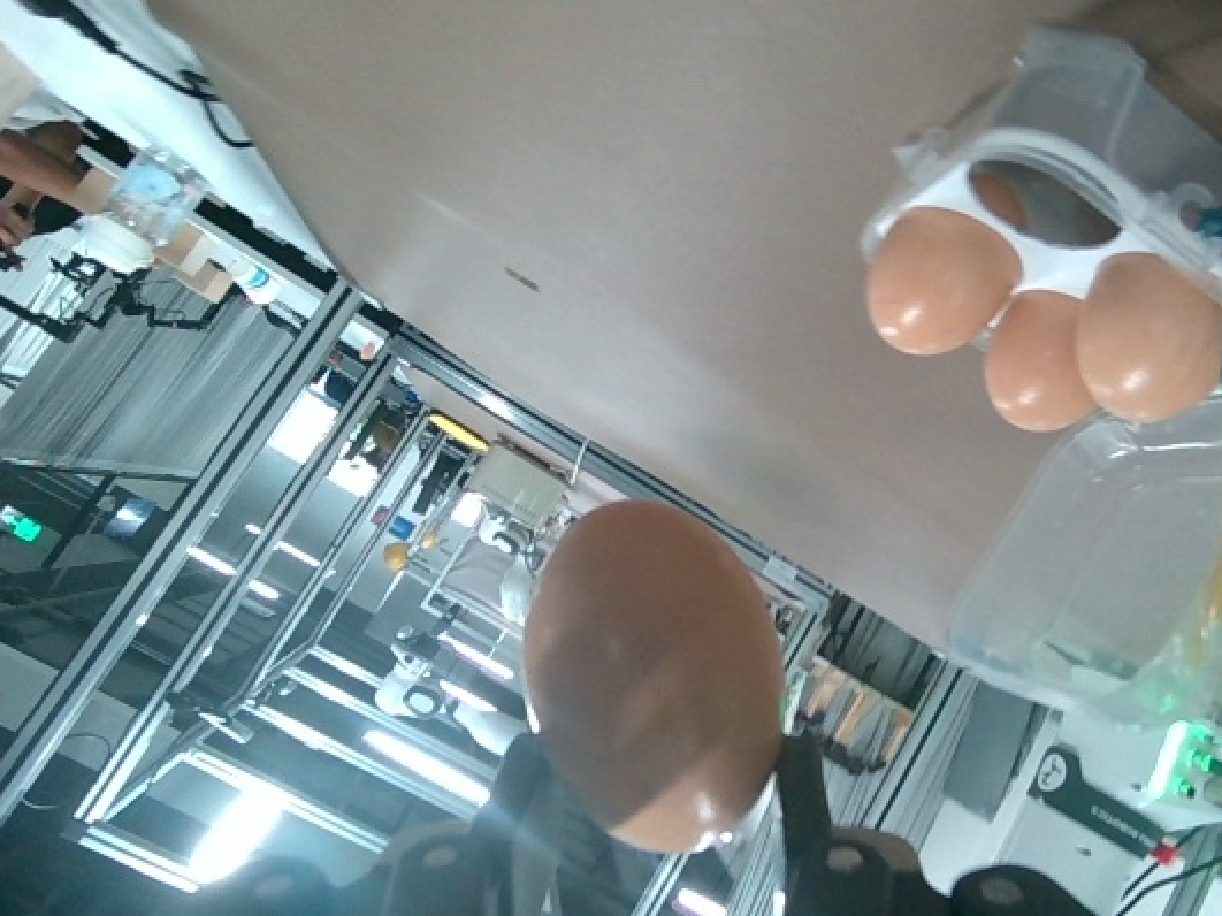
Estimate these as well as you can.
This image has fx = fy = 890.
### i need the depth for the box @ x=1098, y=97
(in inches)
about 8.4 inches

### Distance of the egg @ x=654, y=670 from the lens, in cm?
about 14.4 centimetres

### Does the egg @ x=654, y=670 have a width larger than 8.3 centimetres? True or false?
false

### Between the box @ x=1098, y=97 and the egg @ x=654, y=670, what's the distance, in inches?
about 6.8 inches

